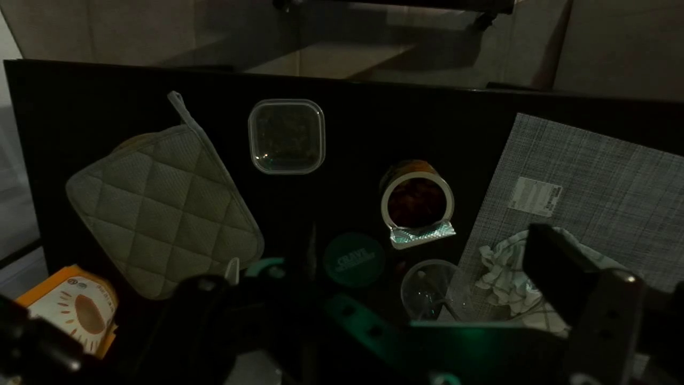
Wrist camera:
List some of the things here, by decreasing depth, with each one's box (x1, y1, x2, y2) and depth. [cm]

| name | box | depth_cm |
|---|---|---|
| clear plastic cup | [401, 259, 474, 322] | 55.6 |
| dark green round lid | [323, 233, 385, 288] | 55.3 |
| white checkered cloth | [476, 227, 625, 336] | 53.0 |
| orange and white box | [17, 265, 118, 358] | 52.3 |
| gray woven placemat | [459, 114, 684, 319] | 52.0 |
| quilted beige pot holder | [66, 92, 263, 299] | 52.0 |
| clear square plastic container | [248, 99, 325, 174] | 49.1 |
| open snack can | [380, 160, 456, 250] | 47.9 |

